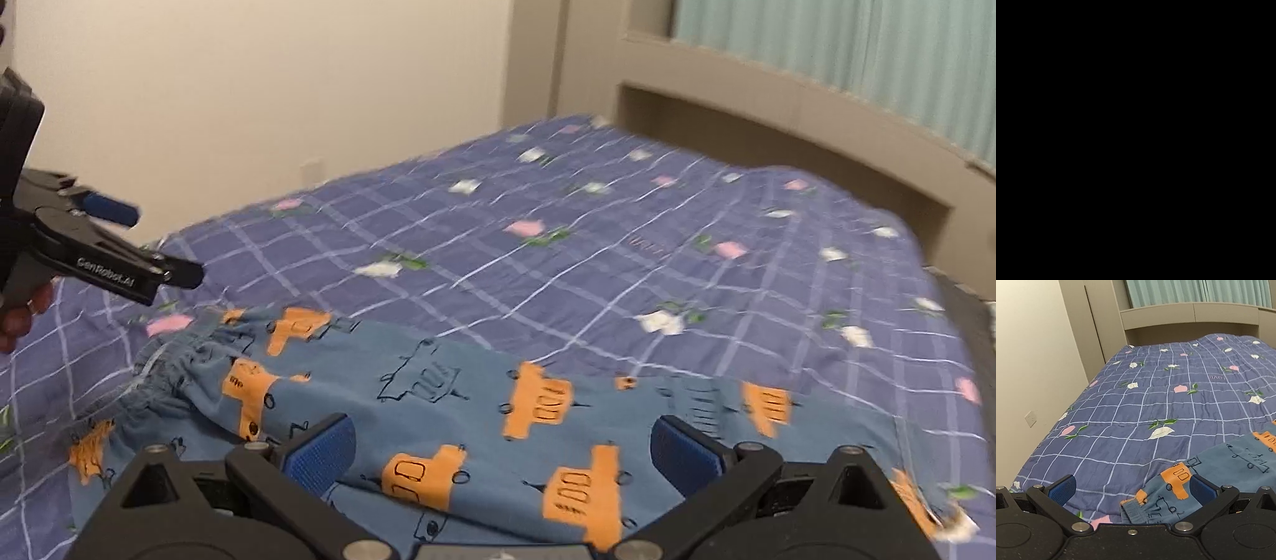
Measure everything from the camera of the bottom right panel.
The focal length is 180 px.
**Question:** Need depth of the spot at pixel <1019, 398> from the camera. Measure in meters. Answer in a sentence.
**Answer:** Along the camera's viewing axis, the spot at pixel <1019, 398> is 1.079 meters out.

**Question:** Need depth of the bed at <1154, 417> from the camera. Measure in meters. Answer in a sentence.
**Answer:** Along the camera's viewing axis, the bed at <1154, 417> is 0.425 meters out.

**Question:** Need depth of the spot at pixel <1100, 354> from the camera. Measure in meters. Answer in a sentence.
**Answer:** Along the camera's viewing axis, the spot at pixel <1100, 354> is 1.789 meters out.

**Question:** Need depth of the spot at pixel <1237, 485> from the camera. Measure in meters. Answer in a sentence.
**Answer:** Along the camera's viewing axis, the spot at pixel <1237, 485> is 0.225 meters out.

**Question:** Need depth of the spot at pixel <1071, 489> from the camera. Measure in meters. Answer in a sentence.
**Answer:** Along the camera's viewing axis, the spot at pixel <1071, 489> is 0.124 meters out.

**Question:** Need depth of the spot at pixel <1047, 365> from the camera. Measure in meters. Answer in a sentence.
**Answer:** Along the camera's viewing axis, the spot at pixel <1047, 365> is 1.348 meters out.

